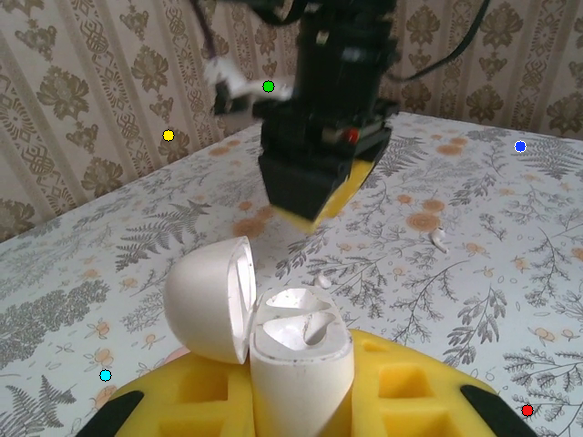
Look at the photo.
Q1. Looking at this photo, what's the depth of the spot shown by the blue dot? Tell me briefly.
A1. About 578 mm.

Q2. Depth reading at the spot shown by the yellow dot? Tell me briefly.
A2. I'd say 647 mm.

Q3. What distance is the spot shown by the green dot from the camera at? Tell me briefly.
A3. Estimated at 270 mm.

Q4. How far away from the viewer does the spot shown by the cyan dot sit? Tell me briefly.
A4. Around 304 mm.

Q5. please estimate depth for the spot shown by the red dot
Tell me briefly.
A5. The spot shown by the red dot sits about 250 mm away.

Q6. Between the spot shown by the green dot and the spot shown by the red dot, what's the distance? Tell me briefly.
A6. I'd say 302 mm.

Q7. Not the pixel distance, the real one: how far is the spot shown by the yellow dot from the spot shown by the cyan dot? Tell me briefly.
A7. My estimate is 454 mm.

